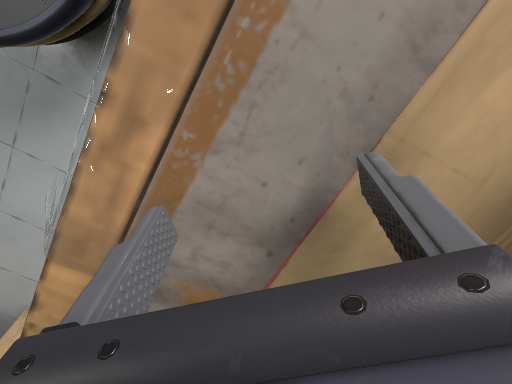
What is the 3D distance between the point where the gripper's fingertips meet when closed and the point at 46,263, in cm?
14.6

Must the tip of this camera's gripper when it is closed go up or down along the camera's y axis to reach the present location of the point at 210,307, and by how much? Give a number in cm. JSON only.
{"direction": "down", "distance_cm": 2.1}

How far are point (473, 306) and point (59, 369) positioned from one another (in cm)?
7.9

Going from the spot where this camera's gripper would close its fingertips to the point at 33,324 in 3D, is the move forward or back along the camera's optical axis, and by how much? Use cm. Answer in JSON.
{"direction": "forward", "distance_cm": 6.8}

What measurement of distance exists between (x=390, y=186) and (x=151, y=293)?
0.329ft

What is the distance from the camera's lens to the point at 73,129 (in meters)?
0.93

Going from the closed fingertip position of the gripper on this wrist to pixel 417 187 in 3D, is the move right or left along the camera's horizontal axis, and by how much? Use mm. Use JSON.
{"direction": "right", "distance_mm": 52}

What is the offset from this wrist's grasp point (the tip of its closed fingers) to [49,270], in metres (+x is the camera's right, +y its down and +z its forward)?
(-0.133, 0.046, 0.045)

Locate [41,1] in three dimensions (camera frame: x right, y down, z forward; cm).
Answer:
(-37.9, -33.7, 56.1)

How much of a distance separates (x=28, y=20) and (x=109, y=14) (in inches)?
7.02

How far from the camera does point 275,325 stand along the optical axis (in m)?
0.06

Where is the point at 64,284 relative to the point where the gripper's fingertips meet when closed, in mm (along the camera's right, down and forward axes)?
(-127, 57, 50)

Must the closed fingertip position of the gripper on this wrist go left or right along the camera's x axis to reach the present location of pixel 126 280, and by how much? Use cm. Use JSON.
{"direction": "left", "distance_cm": 4.9}

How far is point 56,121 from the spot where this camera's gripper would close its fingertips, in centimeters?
98.5

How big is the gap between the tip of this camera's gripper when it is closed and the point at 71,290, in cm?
14.8

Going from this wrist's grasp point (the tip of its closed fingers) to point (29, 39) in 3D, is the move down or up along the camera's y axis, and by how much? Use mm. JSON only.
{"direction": "up", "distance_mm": 292}

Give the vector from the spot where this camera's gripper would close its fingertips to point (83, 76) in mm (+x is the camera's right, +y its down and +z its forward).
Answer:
(-472, -318, 707)

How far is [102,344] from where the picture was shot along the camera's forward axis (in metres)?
0.07

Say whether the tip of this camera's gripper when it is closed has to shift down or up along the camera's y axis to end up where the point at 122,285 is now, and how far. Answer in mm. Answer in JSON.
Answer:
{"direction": "down", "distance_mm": 29}

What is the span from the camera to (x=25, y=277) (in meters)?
1.21
